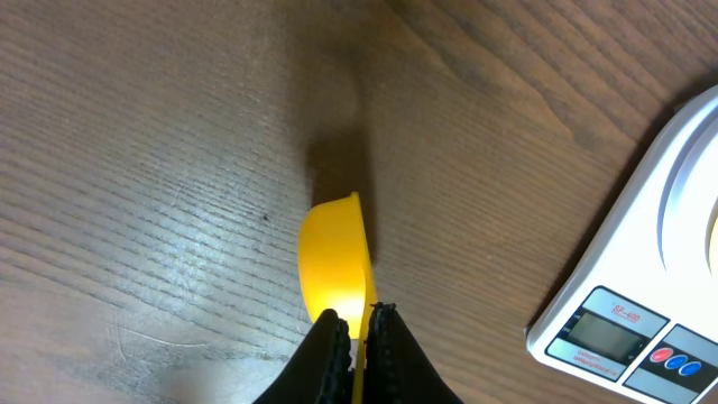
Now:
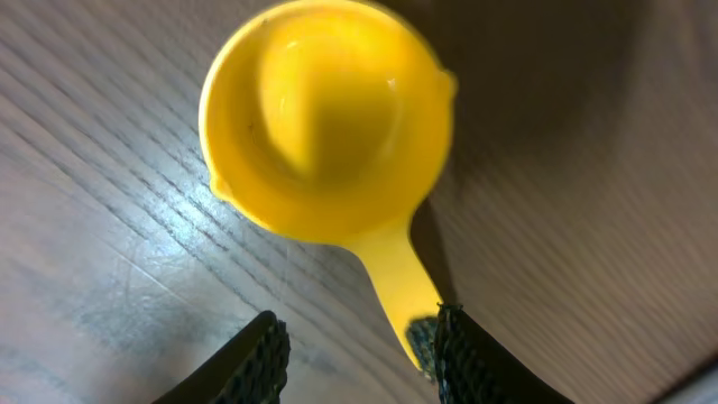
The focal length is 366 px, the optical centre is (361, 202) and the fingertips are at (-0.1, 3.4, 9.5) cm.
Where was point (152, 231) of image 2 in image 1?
[125, 301]
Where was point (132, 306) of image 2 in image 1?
[129, 357]
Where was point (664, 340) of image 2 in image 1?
[526, 262]
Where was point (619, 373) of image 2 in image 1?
[505, 297]
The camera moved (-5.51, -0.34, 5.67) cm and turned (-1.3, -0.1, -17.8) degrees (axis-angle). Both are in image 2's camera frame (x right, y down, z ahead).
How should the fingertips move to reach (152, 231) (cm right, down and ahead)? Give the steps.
In image 1: (125, 301)
Lens distortion: small
Without the rotation = (125, 301) rotated by (1.3, 0.1, 17.8) degrees = (109, 216)
Shift in x = 109 − 152 = -43 px
Pixels from centre = 109 − 361 = -252 px
Depth = (focal length × move right − pixels from centre × move ahead) / shift = (366 × (-5.51) − (-252) × 5.67) / (-43) = (-2016.66 − (-1428.84)) / (-43) = -587.82 / (-43) = 13.7 cm
Right of the camera = (x − centre x) × depth / focal length = (152 − 361) × 13.7 / 366 = -7.8 cm
Down from the camera = (y − centre y) × depth / focal length = (231 − 202) × 13.7 / 366 = 1.1 cm
Offset = (right, down, depth) − fingertips = (-7.8, 1.1, 13.7) − (-0.1, 3.4, 9.5) = (-7.7, -2.3, 4.2) cm
Would closing now pinch that exact spot? no
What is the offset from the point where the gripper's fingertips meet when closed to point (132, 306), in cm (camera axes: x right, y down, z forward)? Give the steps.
In image 1: (129, 357)
Lens distortion: small
Without the rotation = (129, 357) rotated by (1.3, 0.1, 17.8) degrees = (97, 270)
Shift in y = 270 − 306 = -36 px
Pixels from centre = 270 − 202 = 68 px
Depth = (focal length × move down − pixels from centre × move ahead) / shift = (366 × (-0.34) − 68 × 5.67) / (-36) = (-124.44 − 385.56) / (-36) = -510 / (-36) = 14.2 cm
Right of the camera = (x − centre x) × depth / focal length = (132 − 361) × 14.2 / 366 = -8.9 cm
Down from the camera = (y − centre y) × depth / focal length = (306 − 202) × 14.2 / 366 = 4.0 cm
Offset = (right, down, depth) − fingertips = (-8.9, 4.0, 14.2) − (-0.1, 3.4, 9.5) = (-8.8, 0.6, 4.7) cm
Would closing now pinch that exact spot? no
